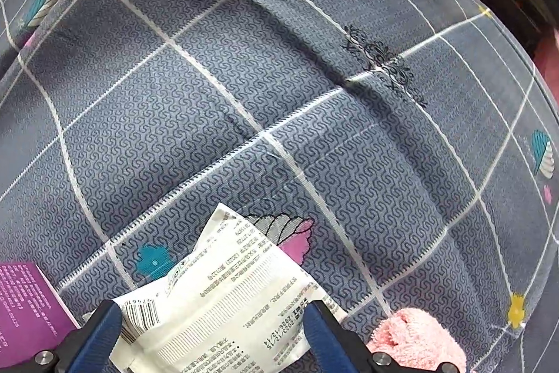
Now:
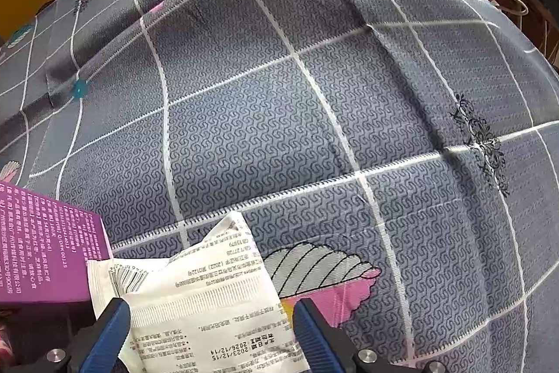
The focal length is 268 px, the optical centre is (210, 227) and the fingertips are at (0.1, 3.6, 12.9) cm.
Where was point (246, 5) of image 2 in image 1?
[113, 8]
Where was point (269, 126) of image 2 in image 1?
[160, 119]
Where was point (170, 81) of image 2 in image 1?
[59, 108]
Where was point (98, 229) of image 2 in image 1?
[37, 276]
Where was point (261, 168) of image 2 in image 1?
[164, 162]
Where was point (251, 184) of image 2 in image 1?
[160, 181]
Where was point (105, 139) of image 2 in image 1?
[16, 186]
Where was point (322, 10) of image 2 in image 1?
out of view
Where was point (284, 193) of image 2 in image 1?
[194, 178]
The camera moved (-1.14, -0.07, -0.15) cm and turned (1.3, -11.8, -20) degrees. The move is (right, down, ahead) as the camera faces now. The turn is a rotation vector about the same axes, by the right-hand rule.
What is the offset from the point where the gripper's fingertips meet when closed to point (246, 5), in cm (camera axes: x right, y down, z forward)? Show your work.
In image 1: (113, 8)
Lens distortion: too large to triangulate
Depth by eye ≈ 15.9 cm
Right of the camera ≈ 2.9 cm
Down from the camera ≈ -18.0 cm
Offset = (right, down, depth) - fingertips = (2.9, -18.0, 15.9) - (0.1, 3.6, 12.9) = (2.8, -21.6, 3.0) cm
Would closing now pinch that exact spot? no
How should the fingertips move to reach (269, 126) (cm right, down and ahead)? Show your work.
In image 1: (160, 119)
Lens distortion: too large to triangulate
Depth by eye ≈ 15.0 cm
Right of the camera ≈ 3.5 cm
Down from the camera ≈ -6.1 cm
Offset = (right, down, depth) - fingertips = (3.5, -6.1, 15.0) - (0.1, 3.6, 12.9) = (3.4, -9.7, 2.1) cm
Would closing now pinch that exact spot? no
